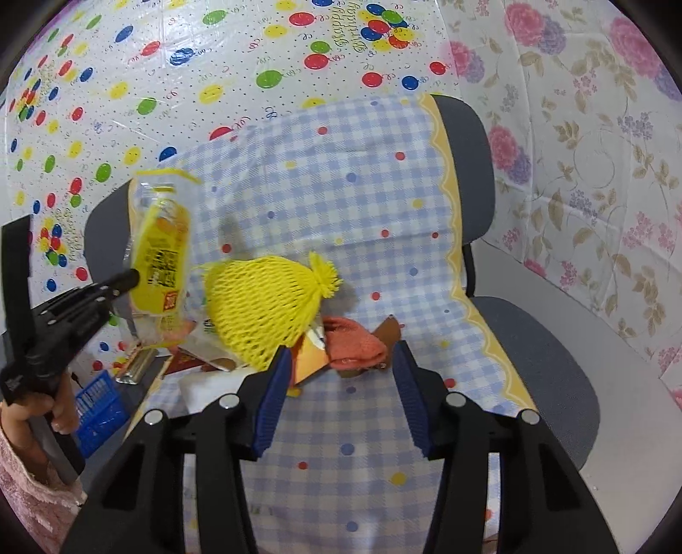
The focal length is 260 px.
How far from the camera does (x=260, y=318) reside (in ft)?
0.925

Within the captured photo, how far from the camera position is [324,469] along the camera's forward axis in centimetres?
21.7

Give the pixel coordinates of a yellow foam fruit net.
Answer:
[260,315]

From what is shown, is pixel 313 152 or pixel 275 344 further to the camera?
pixel 313 152

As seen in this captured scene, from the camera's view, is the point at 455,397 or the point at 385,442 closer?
the point at 455,397

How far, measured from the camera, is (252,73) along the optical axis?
1.237 ft

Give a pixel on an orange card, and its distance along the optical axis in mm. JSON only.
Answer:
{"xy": [311, 361], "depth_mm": 280}

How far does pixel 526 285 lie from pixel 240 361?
64.0 cm

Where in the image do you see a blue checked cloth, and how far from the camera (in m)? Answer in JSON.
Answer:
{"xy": [362, 191], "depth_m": 0.372}

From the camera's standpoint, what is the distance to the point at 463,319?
37.0cm

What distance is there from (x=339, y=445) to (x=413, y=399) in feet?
0.668

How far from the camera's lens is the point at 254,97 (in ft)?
1.334

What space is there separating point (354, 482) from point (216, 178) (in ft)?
1.437

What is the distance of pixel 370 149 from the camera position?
355 mm

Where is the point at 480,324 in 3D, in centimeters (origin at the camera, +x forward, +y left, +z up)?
(35.0, -20.9, -5.5)

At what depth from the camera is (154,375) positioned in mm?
393

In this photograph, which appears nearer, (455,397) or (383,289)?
(455,397)

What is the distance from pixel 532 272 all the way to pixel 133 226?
862 mm

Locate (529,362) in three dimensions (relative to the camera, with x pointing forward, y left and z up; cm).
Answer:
(26.4, -24.1, -9.5)

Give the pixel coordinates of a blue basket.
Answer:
(101,405)

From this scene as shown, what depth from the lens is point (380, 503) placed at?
0.179 m
